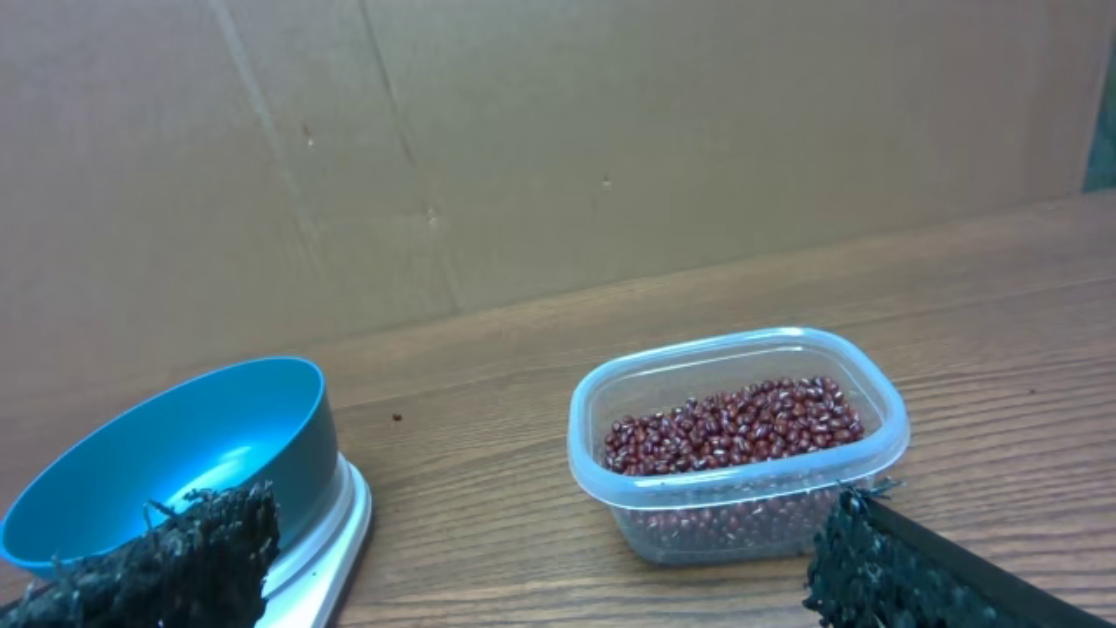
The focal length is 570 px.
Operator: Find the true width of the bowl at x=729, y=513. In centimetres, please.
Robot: 15.0 cm
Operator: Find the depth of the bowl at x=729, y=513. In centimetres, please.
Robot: 25.4 cm
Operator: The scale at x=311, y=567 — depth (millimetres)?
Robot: 314 mm
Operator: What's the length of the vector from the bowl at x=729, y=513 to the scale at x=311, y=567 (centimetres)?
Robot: 22.9 cm
